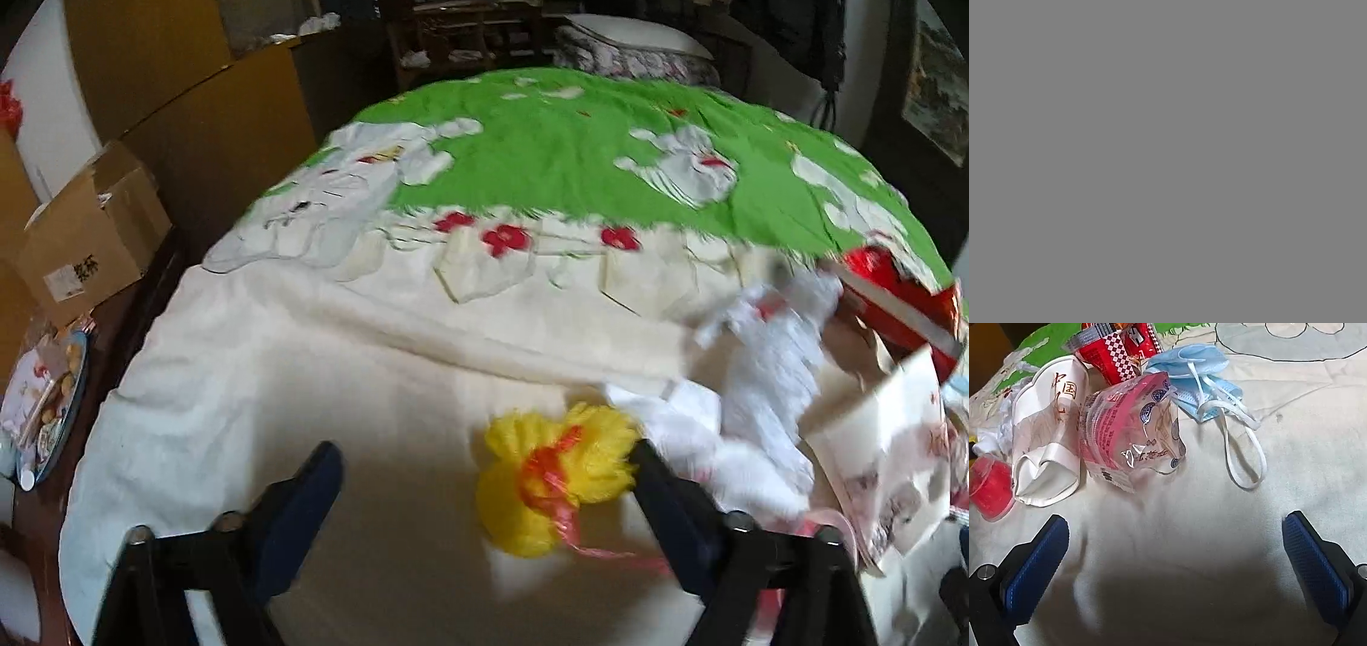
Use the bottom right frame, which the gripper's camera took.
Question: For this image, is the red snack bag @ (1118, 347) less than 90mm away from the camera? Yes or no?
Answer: No.

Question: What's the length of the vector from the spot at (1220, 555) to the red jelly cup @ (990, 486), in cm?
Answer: About 17.1cm.

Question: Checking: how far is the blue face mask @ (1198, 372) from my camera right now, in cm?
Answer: About 14.3cm.

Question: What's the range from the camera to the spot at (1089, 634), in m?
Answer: About 0.110m.

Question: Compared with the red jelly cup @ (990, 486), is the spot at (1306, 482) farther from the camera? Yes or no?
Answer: No.

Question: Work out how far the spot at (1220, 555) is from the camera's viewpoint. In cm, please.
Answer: About 11.1cm.

